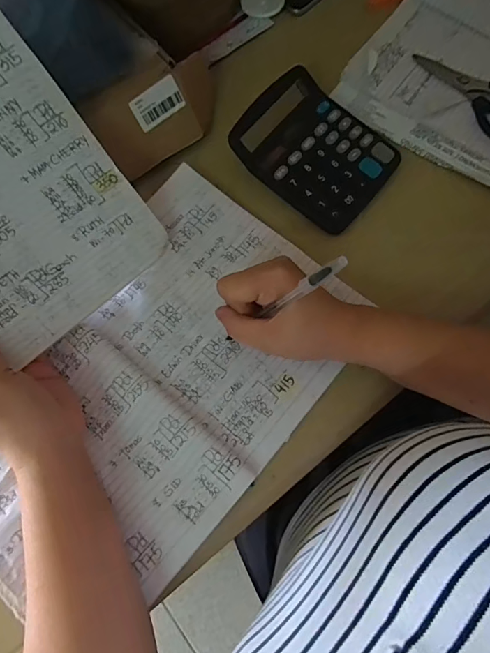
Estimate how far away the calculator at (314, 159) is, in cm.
41.7
